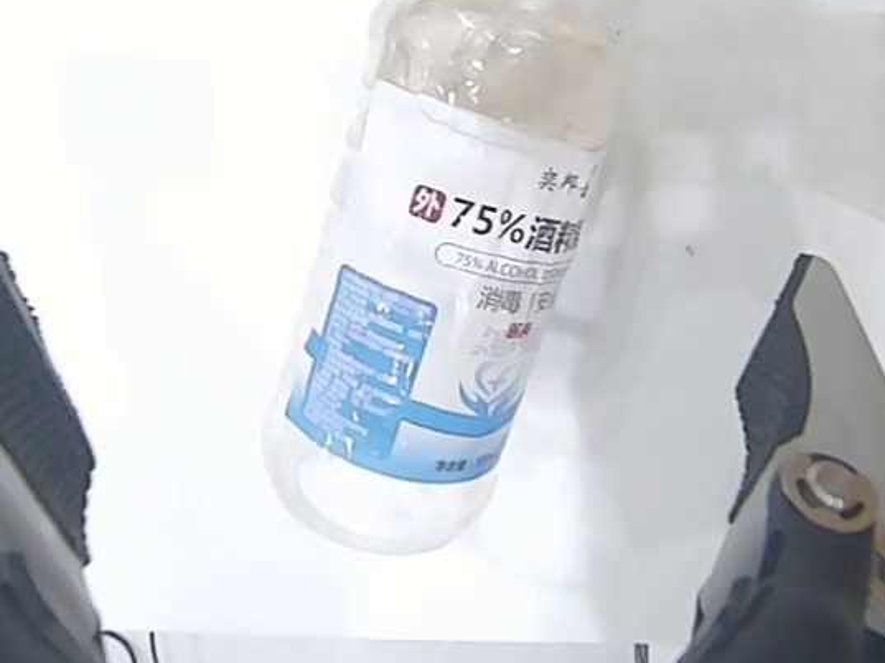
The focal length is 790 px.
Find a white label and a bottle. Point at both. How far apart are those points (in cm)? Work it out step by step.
White label: pixel (455, 238), depth ~ 17.4 cm
Bottle: pixel (477, 142), depth ~ 16.8 cm
Difference in the image plane ~ 2.1 cm
Depth difference = 17.4 - 16.8 = 0.6 cm
Straight-line distance = sqrt(difference in the image plane**2 + depth difference**2) = sqrt(2.1**2 + 0.6**2) = 2.2 cm
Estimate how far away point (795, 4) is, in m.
0.208
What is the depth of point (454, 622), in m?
0.280
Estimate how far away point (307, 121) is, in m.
0.239
